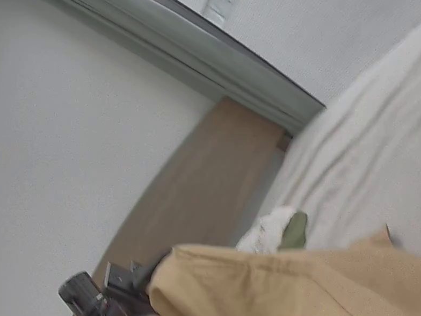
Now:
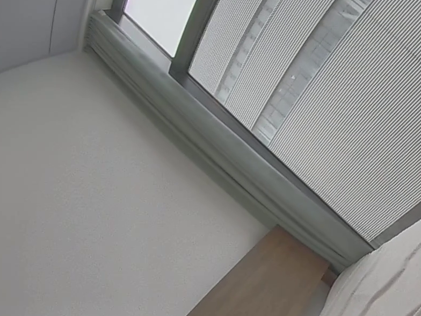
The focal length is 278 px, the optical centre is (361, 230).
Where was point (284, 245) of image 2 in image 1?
[235, 115]
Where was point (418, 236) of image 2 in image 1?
[368, 81]
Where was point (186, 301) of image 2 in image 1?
[139, 183]
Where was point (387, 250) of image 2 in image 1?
[338, 100]
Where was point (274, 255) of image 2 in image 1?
[223, 126]
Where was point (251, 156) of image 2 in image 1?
[187, 26]
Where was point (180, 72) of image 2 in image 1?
out of view
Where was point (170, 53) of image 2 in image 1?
out of view
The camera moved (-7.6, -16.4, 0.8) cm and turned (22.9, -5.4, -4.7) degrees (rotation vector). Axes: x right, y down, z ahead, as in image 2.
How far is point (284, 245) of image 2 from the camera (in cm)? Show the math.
Match in image 1: (235, 115)
Lens distortion: too large to triangulate
Depth by eye: about 152.9 cm
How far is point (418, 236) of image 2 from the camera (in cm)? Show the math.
Match in image 1: (368, 81)
Lens distortion: too large to triangulate
Depth by eye: about 113.9 cm
